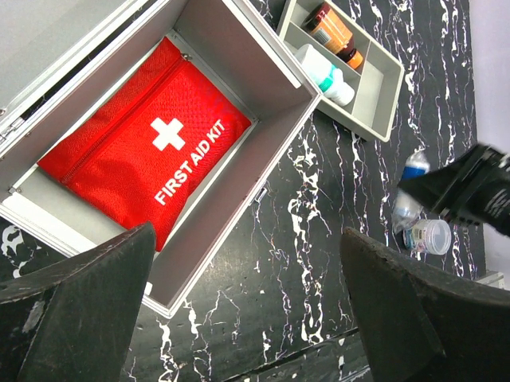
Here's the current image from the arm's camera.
Operator: From the wrist camera, does the white bottle at pixel (328, 77) show up left or right of the gripper?
[A] right
[B] left
Robot: A
Operator: Tell me the sideways offset of the orange bottle at pixel (323, 23) relative to the end effector.
[A] right: 0.099m
[B] left: 0.099m
Robot: A
Operator: The orange cap or the case at pixel (229, 41) — which is the hand nearer to?
[A] the orange cap
[B] the case
Robot: B
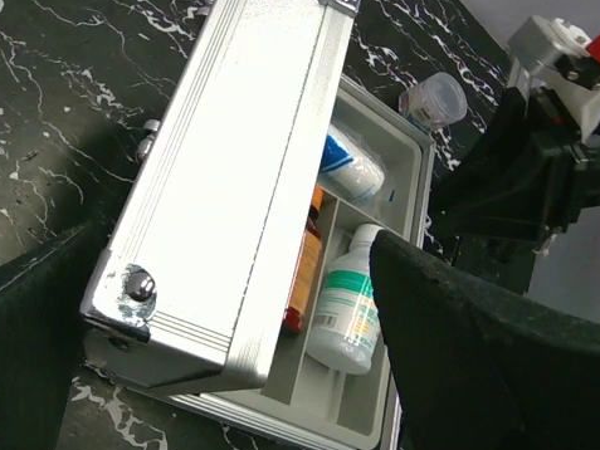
Operator: From the wrist camera, does the white plastic bottle at pixel (344, 332) show up left or right of the gripper?
[A] left
[B] right
Robot: B
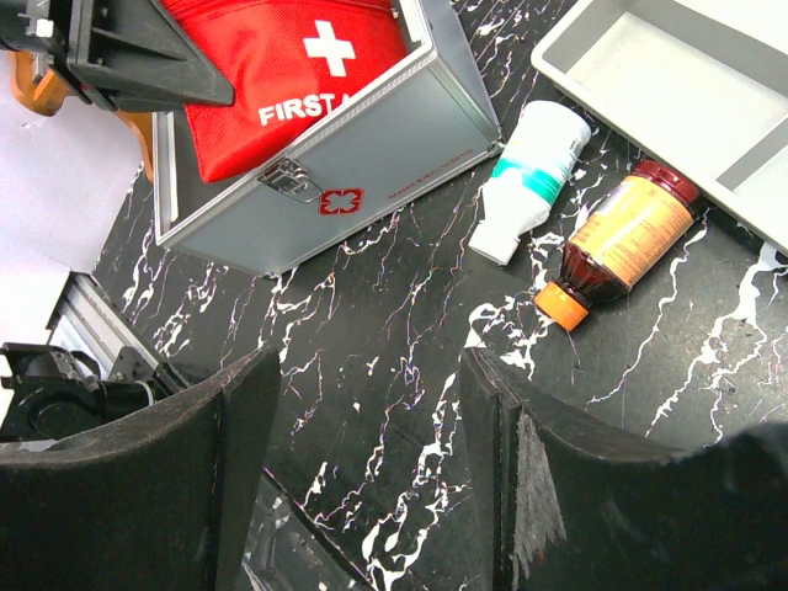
Operator: From the wrist camera, does the shallow grey tray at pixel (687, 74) show up left or right of the gripper?
[A] left
[B] right
Robot: B
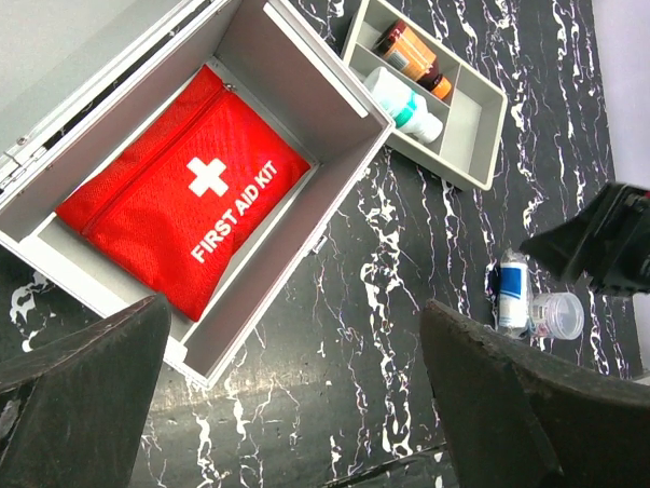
Operator: From the wrist camera, does the case at pixel (251, 35) show up left or right of the gripper?
[A] left
[B] right
Robot: A
